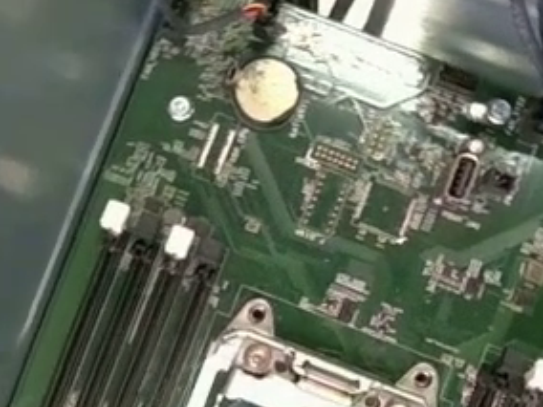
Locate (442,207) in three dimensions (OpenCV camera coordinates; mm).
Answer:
(54, 2, 242)

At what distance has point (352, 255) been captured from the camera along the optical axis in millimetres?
240

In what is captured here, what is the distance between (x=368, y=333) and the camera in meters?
0.237

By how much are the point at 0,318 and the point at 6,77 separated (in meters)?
0.076

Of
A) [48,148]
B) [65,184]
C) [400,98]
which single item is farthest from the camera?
[400,98]

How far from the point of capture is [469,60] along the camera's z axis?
0.261 meters

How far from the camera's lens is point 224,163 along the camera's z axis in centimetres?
24.2

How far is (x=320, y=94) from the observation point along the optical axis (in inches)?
9.66

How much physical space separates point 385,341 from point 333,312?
0.061 feet

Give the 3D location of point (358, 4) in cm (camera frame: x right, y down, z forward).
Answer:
(2.9, -6.7, 26.5)

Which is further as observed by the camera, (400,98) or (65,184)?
(400,98)

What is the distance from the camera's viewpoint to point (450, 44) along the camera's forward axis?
26.2cm

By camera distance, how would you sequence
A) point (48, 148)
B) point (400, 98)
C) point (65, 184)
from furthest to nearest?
point (400, 98) → point (65, 184) → point (48, 148)

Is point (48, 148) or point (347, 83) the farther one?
point (347, 83)

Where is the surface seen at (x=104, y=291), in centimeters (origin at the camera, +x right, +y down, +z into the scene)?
(-5.2, 2.7, 23.4)

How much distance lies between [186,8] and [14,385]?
0.427 ft

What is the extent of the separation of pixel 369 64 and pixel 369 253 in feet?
0.197

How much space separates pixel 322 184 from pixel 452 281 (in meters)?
0.051

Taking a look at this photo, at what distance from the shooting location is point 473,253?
240 millimetres

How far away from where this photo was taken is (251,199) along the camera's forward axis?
0.791ft

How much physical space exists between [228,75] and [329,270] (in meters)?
0.068

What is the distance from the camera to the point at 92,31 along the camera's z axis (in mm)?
200
